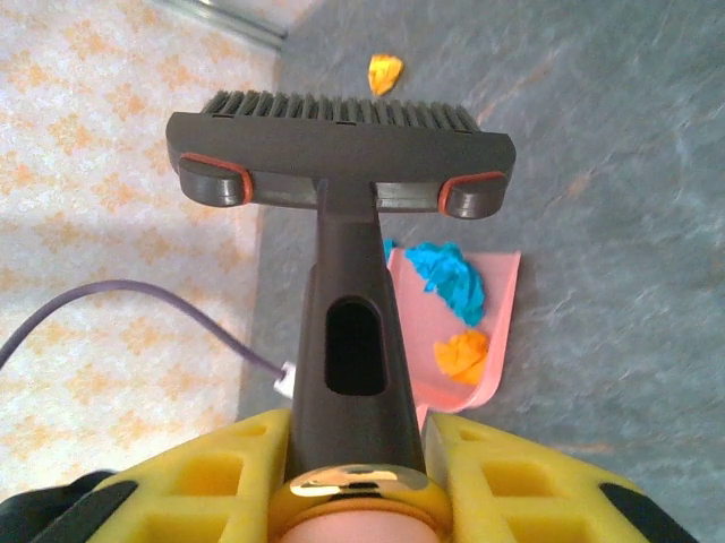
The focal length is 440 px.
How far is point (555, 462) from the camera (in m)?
0.069
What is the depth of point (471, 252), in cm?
36.6
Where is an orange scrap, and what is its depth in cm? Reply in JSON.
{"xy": [462, 355], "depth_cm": 34.6}
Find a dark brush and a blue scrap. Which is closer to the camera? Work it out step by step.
Dark brush: pixel (340, 147), depth: about 16.4 cm
Blue scrap: pixel (444, 281), depth: about 35.6 cm
Depths: 16.4 < 35.6
Closer: dark brush
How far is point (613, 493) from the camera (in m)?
0.061
